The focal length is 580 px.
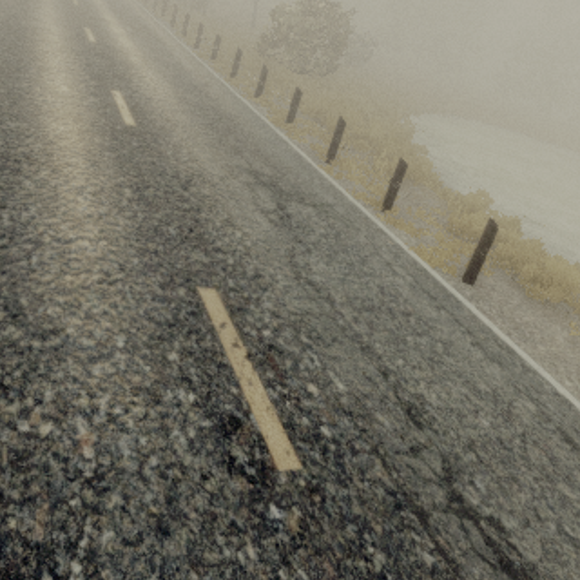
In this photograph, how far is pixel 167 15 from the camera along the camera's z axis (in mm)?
30392

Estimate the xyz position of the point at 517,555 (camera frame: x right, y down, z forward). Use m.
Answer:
(1.48, 1.68, 3.86)

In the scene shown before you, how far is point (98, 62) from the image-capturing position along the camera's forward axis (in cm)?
1320

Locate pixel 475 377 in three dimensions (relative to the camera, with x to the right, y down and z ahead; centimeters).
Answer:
(186, 84, 576)

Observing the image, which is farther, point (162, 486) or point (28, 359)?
point (28, 359)

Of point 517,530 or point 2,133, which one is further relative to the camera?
point 2,133

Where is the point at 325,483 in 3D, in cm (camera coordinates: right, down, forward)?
(25, 122, 392)

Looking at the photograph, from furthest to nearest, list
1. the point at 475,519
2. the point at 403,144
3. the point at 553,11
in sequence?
1. the point at 553,11
2. the point at 403,144
3. the point at 475,519

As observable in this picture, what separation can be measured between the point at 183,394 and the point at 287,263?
2718mm

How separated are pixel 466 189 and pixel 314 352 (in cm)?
1202

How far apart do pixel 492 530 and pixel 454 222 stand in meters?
7.40

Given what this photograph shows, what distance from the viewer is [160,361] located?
4523 millimetres

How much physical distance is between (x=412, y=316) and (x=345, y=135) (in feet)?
30.3

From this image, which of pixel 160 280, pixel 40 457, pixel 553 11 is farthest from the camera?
pixel 553 11

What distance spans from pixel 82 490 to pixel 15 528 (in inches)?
14.3

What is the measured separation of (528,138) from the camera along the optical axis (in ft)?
113

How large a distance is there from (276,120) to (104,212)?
851 centimetres

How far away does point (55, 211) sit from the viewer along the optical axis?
6171 mm

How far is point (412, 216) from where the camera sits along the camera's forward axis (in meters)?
10.9

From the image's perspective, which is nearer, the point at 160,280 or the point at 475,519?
the point at 475,519

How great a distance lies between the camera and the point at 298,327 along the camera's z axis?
5525 millimetres

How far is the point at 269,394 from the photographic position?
179 inches
